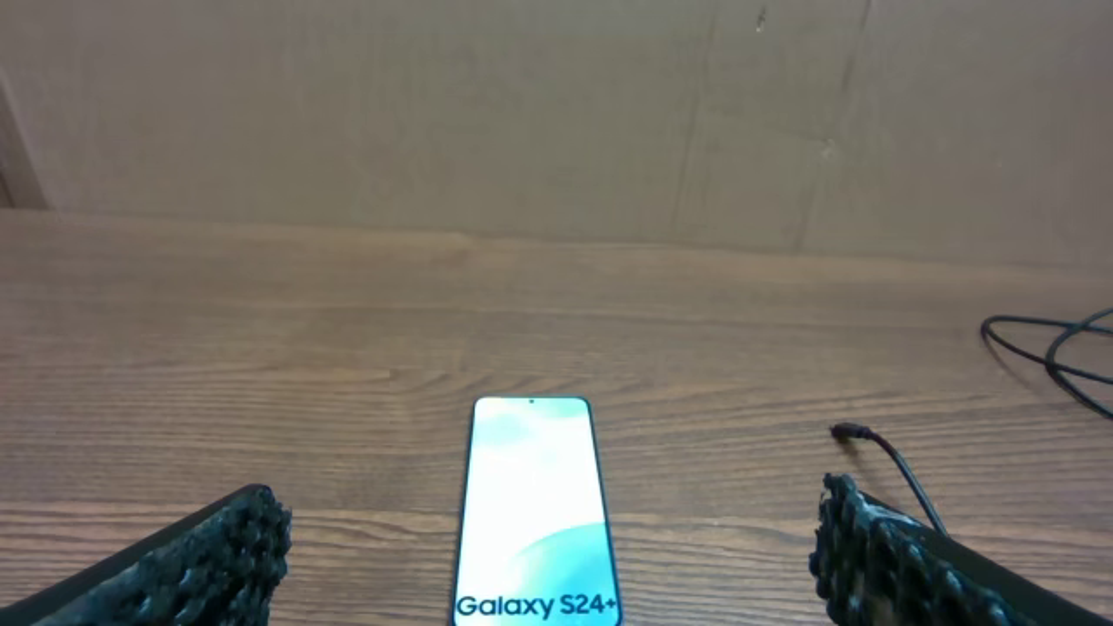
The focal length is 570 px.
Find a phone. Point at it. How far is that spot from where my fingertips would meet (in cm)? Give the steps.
Where the fingertips would meet: pixel (552, 514), depth ~ 9.5 cm
Phone: pixel (534, 562), depth ~ 26.6 cm
Forward = object depth - fingertip depth = 26.6 - 9.5 = 17.1 cm
Right of the fingertips ~ -1.0 cm
Down from the fingertips ~ 8.3 cm
Total distance = sqrt(forward**2 + right**2 + down**2) = sqrt(17.1**2 + (-1.0)**2 + 8.3**2) = 19.0 cm
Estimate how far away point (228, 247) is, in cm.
55.3
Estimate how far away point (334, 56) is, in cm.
53.5
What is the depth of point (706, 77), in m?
0.55
